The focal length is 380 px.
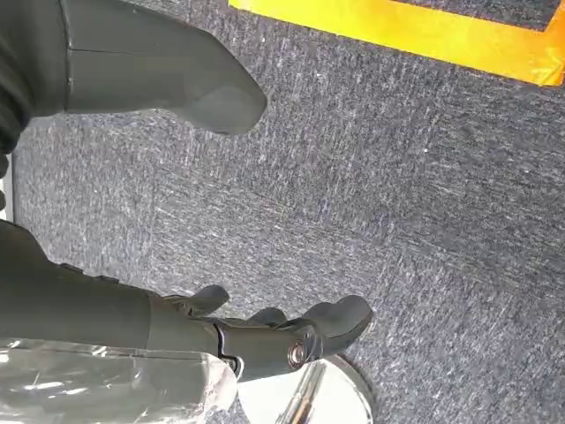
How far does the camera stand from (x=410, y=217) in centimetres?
63.0

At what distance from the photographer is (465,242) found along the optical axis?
0.606 m

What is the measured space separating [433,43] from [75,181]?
0.869 m

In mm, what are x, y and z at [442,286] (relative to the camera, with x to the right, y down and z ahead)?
(267, 125, 644)

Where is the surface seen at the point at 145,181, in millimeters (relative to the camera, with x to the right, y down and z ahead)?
(-312, -69, 856)

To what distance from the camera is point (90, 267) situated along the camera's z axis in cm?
104.5

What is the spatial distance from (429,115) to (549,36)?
0.163 metres

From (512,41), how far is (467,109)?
96 millimetres

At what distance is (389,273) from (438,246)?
0.315 feet

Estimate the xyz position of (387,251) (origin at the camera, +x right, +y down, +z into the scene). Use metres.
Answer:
(0.181, 0.068, 0.665)

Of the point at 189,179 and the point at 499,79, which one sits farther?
the point at 189,179

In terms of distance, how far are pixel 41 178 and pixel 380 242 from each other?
35.86 inches

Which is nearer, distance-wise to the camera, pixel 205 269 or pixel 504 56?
pixel 504 56

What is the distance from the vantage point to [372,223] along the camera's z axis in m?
0.660

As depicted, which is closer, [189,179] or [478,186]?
[478,186]

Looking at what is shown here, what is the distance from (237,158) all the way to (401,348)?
47.1 centimetres

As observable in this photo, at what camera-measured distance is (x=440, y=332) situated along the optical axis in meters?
0.671

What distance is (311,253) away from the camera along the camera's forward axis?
2.398ft

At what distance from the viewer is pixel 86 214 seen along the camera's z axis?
0.982 metres

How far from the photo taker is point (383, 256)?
0.671m

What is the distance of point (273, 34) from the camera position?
630 millimetres
